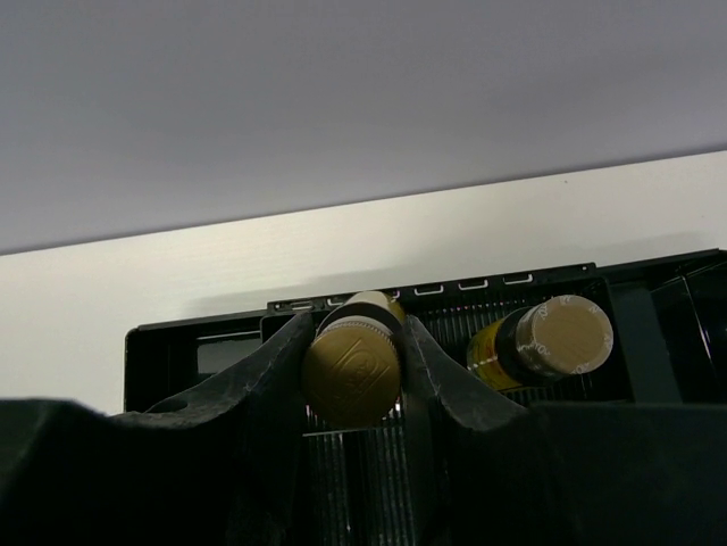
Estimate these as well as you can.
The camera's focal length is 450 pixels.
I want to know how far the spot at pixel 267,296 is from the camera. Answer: 334 mm
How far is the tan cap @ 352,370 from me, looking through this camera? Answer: 113 mm
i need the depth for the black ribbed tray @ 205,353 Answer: 323 mm
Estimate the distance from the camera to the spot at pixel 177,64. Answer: 196 mm
